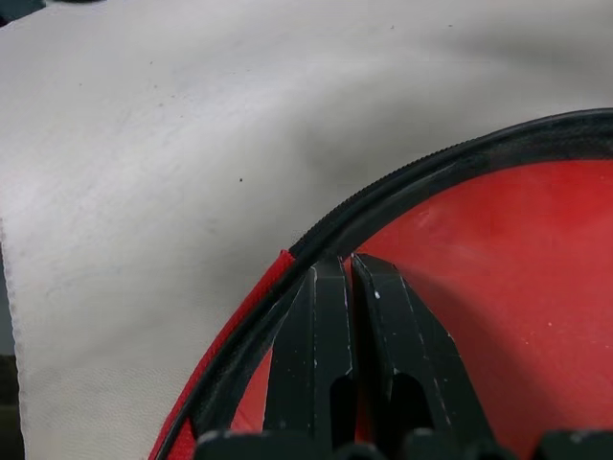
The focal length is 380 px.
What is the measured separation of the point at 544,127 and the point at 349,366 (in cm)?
10.8

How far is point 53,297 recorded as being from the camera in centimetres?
16.3

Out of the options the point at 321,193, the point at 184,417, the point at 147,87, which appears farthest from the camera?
the point at 147,87

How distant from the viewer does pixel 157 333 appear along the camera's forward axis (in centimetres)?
13.7

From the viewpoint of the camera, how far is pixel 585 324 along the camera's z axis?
3.68 inches

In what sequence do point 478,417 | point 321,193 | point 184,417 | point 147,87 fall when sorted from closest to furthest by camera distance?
point 478,417
point 184,417
point 321,193
point 147,87

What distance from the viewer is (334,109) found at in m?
0.189

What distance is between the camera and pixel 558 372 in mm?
89

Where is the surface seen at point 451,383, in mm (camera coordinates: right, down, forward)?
(24, 25, 60)

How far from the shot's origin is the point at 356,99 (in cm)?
18.9

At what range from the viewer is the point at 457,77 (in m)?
0.180

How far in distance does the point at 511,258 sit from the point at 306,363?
2.85 inches

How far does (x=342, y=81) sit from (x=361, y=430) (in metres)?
0.174

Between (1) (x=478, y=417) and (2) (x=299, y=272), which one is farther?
(2) (x=299, y=272)

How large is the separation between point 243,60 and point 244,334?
0.620 ft

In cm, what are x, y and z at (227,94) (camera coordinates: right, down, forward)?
(-4.2, -7.8, 21.8)

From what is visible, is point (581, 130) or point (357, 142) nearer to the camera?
point (581, 130)

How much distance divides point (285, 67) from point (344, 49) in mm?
35

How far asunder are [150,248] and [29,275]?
63 millimetres

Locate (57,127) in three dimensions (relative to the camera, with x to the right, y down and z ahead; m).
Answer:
(-0.161, -0.068, 0.249)

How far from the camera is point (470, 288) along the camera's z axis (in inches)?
4.04

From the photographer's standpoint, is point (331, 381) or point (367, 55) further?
point (367, 55)

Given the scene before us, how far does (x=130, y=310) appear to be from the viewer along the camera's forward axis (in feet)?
0.480
